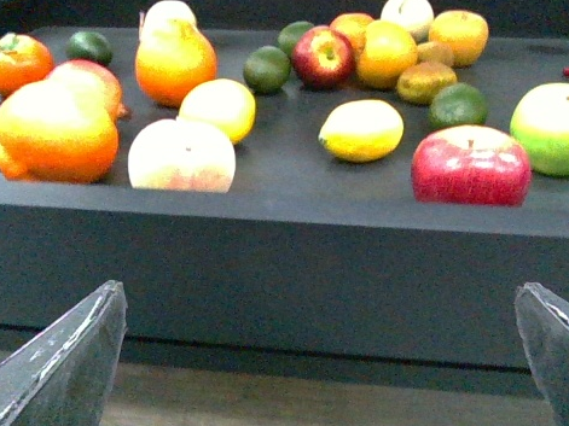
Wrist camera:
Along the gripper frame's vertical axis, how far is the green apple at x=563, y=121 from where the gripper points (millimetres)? 85 millimeters down
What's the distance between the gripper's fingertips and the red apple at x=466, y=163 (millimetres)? 270 millimeters
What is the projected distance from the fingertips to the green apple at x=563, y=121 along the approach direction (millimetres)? 317 millimeters
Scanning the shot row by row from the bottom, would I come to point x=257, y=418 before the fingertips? yes
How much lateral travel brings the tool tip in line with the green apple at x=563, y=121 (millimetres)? 240 millimeters right
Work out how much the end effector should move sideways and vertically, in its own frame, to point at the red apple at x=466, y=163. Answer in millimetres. 123 millimeters right and 81 millimeters down
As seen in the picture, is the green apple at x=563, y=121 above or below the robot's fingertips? above
